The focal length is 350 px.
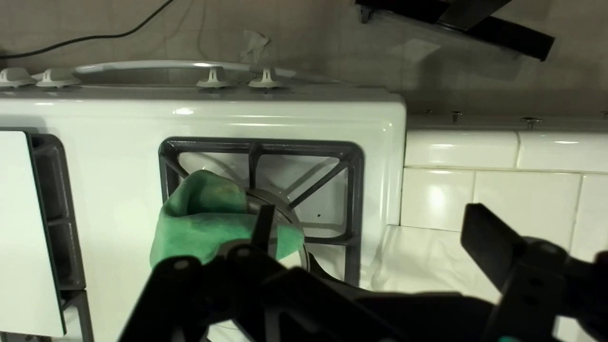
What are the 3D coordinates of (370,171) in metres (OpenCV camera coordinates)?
(0.077, -0.002, 0.422)

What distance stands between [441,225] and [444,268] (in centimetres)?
5.5

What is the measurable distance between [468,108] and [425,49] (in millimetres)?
267

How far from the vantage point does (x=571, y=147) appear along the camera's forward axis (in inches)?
14.98

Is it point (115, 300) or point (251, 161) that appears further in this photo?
point (115, 300)

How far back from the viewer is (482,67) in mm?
1254

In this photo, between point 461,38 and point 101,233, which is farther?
point 461,38

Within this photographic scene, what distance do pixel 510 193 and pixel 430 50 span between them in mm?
1015

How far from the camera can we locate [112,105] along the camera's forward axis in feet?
1.493

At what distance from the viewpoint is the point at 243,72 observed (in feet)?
1.811

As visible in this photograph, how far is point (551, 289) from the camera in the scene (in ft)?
0.291

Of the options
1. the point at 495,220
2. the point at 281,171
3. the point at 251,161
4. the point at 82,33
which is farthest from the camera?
the point at 82,33

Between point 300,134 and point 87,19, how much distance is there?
1.510 metres

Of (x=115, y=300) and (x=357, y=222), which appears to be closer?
(x=357, y=222)

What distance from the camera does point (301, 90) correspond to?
0.453m

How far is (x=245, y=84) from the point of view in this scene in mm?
491

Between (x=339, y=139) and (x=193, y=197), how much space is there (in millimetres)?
180

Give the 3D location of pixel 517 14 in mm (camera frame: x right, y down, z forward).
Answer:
(725, -547, 1200)

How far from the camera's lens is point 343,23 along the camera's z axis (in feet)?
4.282

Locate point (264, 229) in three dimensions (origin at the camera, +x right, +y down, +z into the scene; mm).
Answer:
(-16, 21, 133)

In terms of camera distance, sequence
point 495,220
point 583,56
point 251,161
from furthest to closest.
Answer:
point 583,56 > point 251,161 > point 495,220

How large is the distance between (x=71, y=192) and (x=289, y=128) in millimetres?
332

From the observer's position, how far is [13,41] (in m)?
1.547
